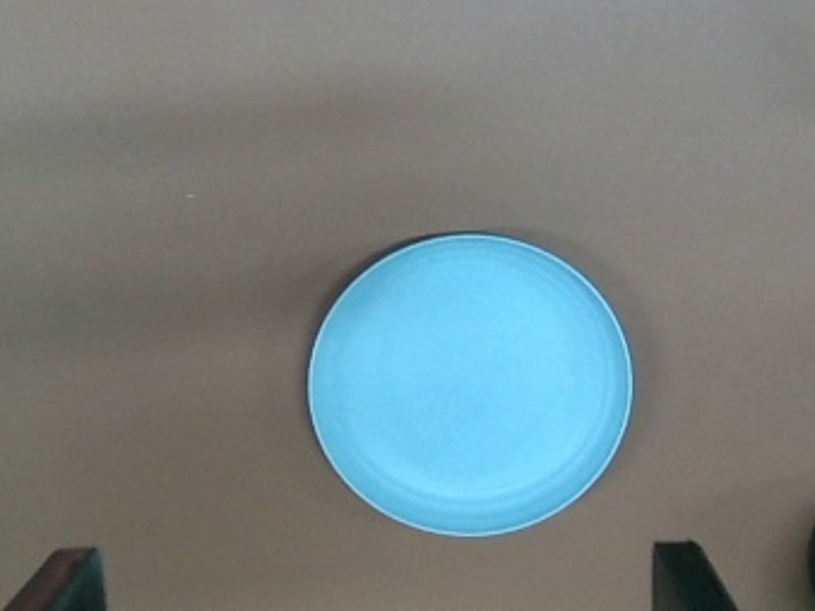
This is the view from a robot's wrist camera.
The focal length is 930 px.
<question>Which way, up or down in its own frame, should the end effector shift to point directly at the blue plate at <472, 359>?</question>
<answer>down</answer>
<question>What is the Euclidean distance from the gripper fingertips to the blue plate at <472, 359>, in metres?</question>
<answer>0.422m</answer>
